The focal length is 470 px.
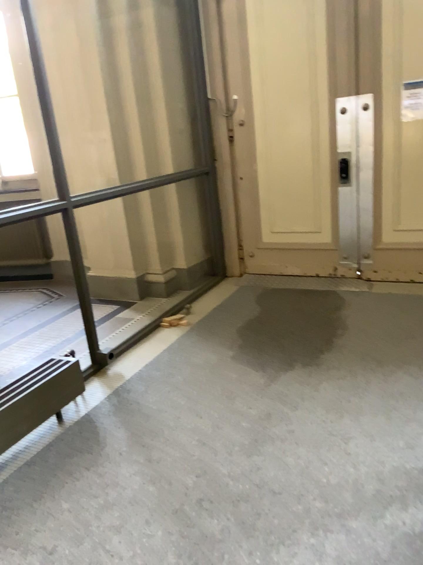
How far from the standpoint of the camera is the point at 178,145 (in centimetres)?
451

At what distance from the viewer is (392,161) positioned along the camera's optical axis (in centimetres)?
391

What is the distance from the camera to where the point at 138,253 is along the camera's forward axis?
4477mm

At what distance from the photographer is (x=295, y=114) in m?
4.16

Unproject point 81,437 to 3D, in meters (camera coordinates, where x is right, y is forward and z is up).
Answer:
(-0.69, 2.46, -0.82)

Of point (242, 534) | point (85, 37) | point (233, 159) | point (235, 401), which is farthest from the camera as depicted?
point (233, 159)

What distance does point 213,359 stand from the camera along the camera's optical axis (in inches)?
125

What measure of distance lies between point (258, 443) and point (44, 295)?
3.37 meters

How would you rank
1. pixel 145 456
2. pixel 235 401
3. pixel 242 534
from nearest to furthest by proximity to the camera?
pixel 242 534 → pixel 145 456 → pixel 235 401

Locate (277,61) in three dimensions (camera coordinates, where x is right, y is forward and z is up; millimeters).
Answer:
(570, 4086, 1909)

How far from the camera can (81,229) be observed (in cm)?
463

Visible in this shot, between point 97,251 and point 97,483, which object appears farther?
point 97,251

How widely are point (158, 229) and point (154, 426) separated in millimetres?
2431

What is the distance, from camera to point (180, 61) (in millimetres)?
4352

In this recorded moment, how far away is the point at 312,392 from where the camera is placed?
104 inches

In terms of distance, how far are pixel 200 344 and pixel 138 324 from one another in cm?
74

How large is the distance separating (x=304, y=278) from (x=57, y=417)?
272cm

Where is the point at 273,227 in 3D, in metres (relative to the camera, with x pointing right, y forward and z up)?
(0.60, 4.59, 0.52)

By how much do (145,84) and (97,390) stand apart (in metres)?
2.71

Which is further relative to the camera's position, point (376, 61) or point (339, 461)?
point (376, 61)

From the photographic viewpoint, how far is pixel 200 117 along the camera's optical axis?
4551 mm

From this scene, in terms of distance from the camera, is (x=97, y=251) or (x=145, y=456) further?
(x=97, y=251)

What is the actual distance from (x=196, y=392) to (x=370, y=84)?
2.85 meters
